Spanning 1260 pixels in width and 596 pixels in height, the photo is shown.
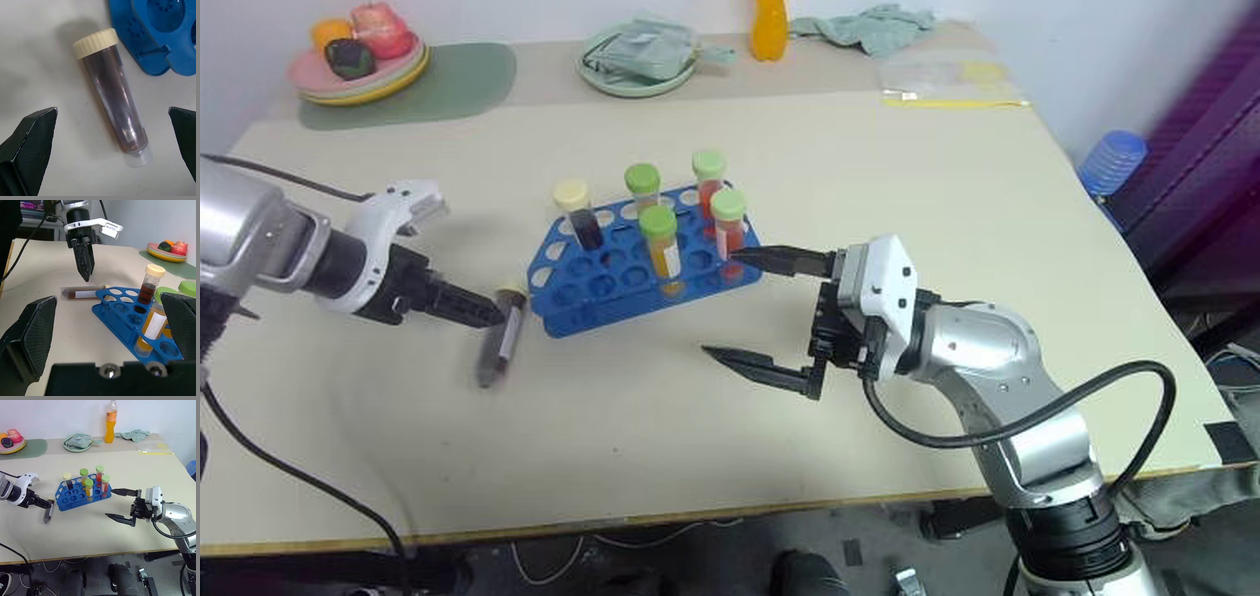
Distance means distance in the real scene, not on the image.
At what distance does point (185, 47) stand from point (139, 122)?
7.2cm

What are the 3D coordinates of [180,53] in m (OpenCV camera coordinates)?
(0.057, -0.031, 0.110)

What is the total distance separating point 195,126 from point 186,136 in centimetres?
1.1

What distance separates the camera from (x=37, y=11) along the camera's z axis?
127 mm

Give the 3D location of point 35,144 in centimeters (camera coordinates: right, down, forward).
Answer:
(-2.8, 2.1, 7.1)

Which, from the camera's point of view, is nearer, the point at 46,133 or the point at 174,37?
the point at 46,133

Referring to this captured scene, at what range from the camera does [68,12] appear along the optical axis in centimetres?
13.2

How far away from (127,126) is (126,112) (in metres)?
0.013

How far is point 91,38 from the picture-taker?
11.5 cm

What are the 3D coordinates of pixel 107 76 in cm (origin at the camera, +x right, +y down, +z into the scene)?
(0.7, -1.7, 12.6)

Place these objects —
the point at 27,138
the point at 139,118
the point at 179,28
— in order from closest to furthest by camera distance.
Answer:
the point at 27,138 < the point at 179,28 < the point at 139,118

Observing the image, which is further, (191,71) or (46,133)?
(191,71)

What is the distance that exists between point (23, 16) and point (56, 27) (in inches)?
1.03

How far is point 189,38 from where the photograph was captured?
0.356ft

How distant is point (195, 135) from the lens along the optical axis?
0.243 ft

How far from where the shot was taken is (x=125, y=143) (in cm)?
14.4

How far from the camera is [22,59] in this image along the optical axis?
13.1 cm

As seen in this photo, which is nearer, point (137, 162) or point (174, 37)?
point (174, 37)

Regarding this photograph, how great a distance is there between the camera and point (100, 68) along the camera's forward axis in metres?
0.124

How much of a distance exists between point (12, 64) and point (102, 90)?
7.6 cm

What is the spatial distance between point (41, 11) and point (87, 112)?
94 millimetres

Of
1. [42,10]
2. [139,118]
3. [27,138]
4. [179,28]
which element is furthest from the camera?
[139,118]

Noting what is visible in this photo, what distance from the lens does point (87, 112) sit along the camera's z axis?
6.10 inches
